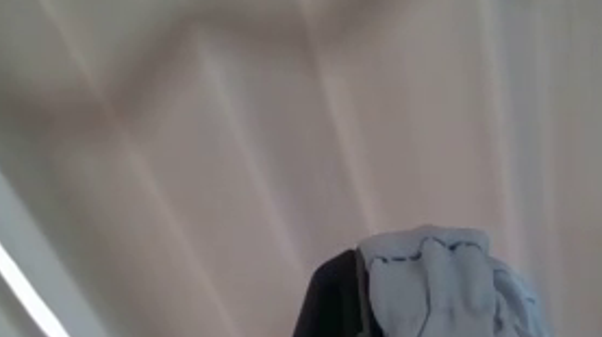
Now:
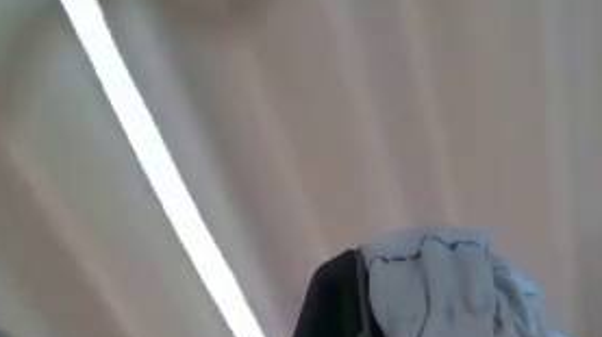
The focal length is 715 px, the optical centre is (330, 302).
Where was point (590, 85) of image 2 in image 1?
[550, 173]
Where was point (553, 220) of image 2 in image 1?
hidden
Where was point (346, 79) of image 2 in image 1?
[256, 191]
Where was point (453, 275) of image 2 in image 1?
on the gripper
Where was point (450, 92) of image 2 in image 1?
[388, 189]
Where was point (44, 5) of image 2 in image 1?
out of view
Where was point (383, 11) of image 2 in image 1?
[302, 108]
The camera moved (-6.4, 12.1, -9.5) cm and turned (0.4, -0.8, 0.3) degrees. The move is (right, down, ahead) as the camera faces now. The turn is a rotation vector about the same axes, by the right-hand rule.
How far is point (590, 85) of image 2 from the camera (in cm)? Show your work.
In image 1: (550, 173)
Lens distortion: small
Corrected for the turn = (550, 173) rotated by (-0.4, 0.8, -0.3) degrees = (560, 176)
Shift in y = 176 - 85 = 91 px
Pixels from centre = 176 - 302 = -126 px
Depth = (focal length * move down - pixels from centre * move ahead) / shift = (715 * 12.1 - (-126) * (-9.5)) / 91 = (8651.5 - 1197) / 91 = 7454.5 / 91 = 81.9 cm
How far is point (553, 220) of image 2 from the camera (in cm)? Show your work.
In image 1: hidden, so can't triangulate
Depth by eye: about 85.7 cm
